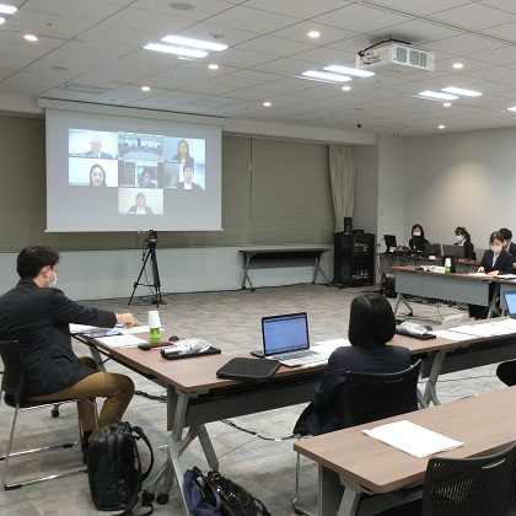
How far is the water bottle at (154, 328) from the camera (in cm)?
405.4
